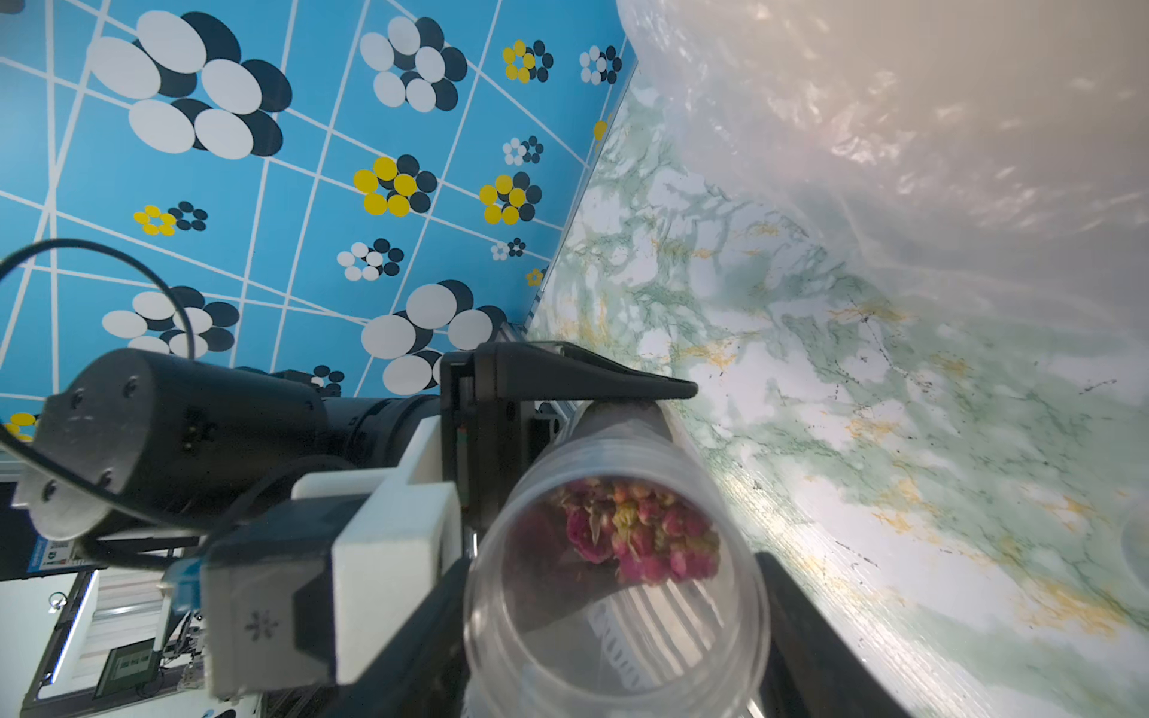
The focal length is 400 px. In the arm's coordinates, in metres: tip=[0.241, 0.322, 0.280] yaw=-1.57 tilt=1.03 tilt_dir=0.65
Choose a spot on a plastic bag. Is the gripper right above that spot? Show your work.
Plastic bag: pixel (939, 130)
Going straight down, the gripper lands at: (879, 514)
Gap right in the image ≈ 0.076 m
Gap up in the image ≈ 0.093 m
Image right, in the arm's axes = (cos(yaw), sin(yaw)) = (cos(-1.57), sin(-1.57)) = (0.001, -1.000)
Image up, in the arm's axes = (-sin(yaw), cos(yaw)) = (1.000, 0.001)
Move = gap right * image right + gap up * image up = 0.076 * (0.001, -1.000) + 0.093 * (1.000, 0.001) = (0.093, -0.076) m
New position = tip + move = (0.241, 0.322) + (0.093, -0.076) = (0.334, 0.246) m
Distance to move = sqrt(0.093^2 + (-0.076)^2) = 0.120 m
Lined up (within 0.02 m)? 0.120 >= 0.02, so no
